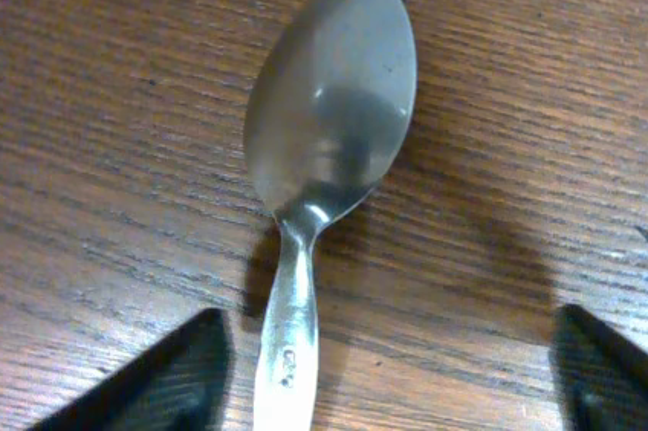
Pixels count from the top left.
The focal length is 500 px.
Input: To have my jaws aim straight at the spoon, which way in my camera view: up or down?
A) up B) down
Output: A
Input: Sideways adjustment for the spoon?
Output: Left: 1.0 centimetres.
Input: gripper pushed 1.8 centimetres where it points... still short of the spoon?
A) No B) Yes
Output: A
